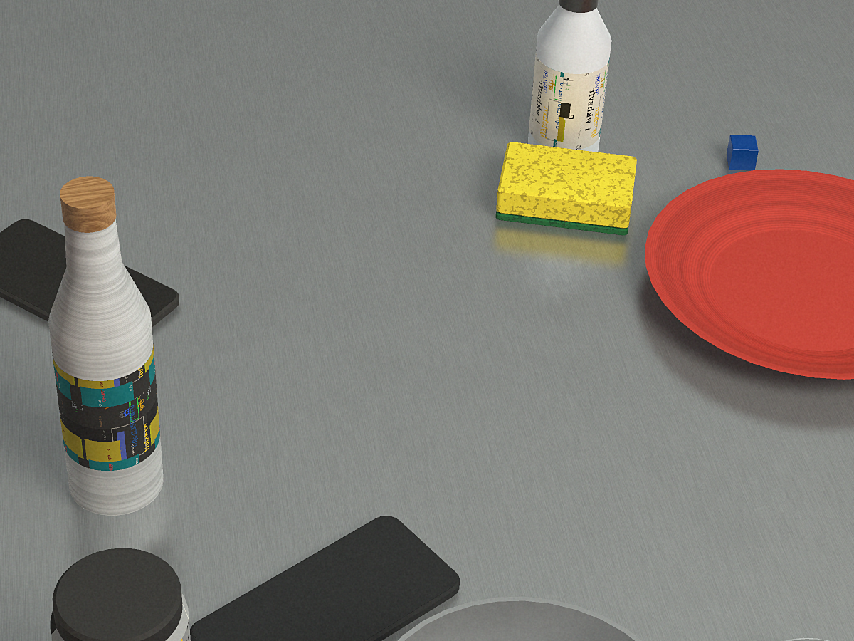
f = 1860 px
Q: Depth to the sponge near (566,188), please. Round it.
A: 1.4 metres
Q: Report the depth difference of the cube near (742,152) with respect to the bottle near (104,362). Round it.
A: 0.4 metres
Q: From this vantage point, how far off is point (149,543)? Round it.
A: 1.2 metres
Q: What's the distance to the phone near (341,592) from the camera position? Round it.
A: 1.1 metres
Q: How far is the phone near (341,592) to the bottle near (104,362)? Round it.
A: 0.2 metres
